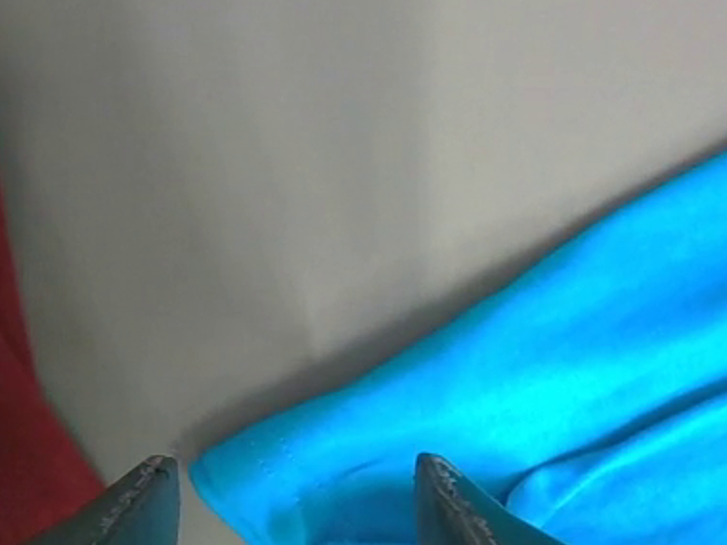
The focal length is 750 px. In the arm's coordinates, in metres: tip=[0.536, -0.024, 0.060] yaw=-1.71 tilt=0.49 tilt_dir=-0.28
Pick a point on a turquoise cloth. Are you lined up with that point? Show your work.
Turquoise cloth: at (668, 396)
Going straight down, the gripper lands at: (285, 407)
Gap right in the image ≈ 0.096 m
Gap up in the image ≈ -0.002 m
Image right, in the arm's axes = (cos(yaw), sin(yaw)) = (cos(-1.71), sin(-1.71)) = (-0.139, -0.990)
Image up, in the arm's axes = (-sin(yaw), cos(yaw)) = (0.990, -0.139)
Move = gap right × image right + gap up × image up = 0.096 × (-0.139, -0.990) + (-0.002) × (0.990, -0.139) = (-0.015, -0.095) m
New position = tip + move = (0.536, -0.024) + (-0.015, -0.095) = (0.521, -0.119) m
Length of the move = √((-0.015)² + (-0.095)²) = 0.096 m
Lined up (within 0.02 m)? 0.096 ≥ 0.02, so no
